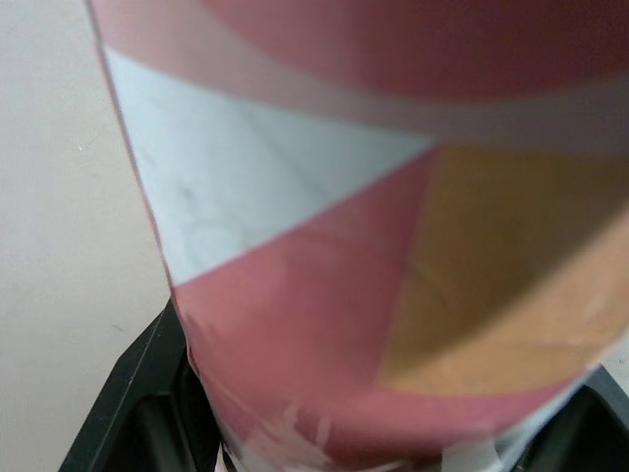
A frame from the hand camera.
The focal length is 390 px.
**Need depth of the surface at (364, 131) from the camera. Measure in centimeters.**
It's roughly 4.4 centimeters from the lens.

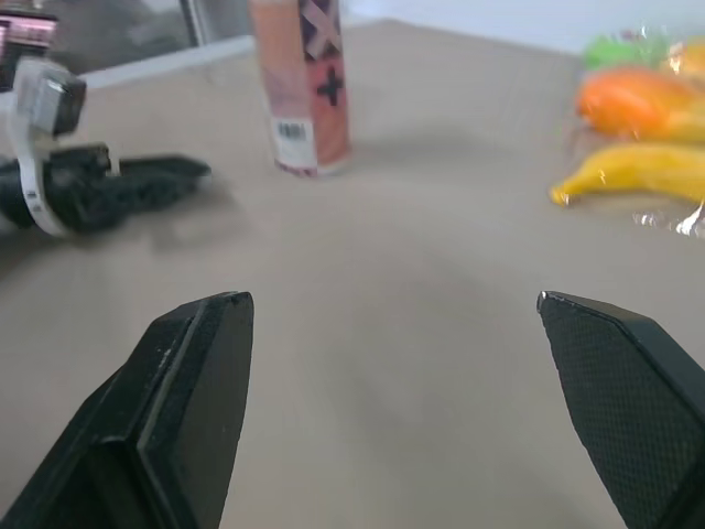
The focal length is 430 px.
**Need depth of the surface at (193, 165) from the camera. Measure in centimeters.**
It's roughly 35.4 centimeters from the lens.

